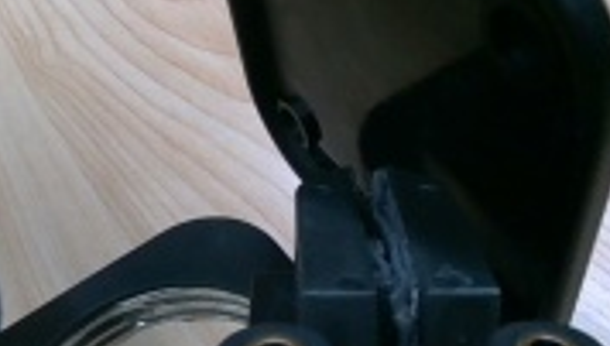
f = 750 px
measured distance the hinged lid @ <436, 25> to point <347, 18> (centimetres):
2
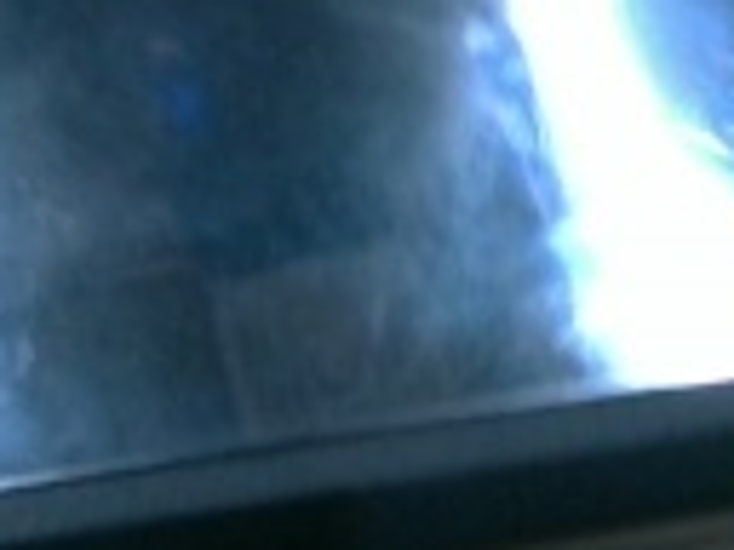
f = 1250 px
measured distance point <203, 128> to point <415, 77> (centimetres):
1
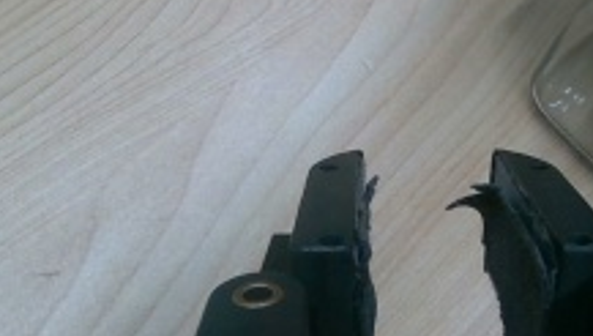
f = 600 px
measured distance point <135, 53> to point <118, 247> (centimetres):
7
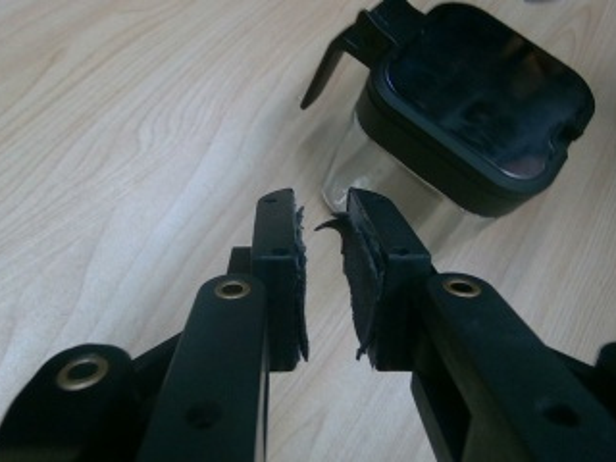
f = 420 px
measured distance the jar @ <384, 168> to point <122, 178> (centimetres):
13
